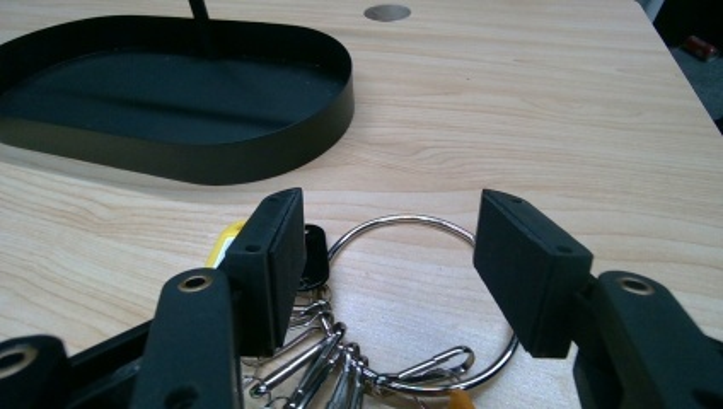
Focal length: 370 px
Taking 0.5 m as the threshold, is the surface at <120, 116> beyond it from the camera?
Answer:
No.
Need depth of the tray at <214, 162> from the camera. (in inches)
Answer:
7.9
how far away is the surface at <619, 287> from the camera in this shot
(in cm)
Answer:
6.5
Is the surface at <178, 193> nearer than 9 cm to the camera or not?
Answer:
No.
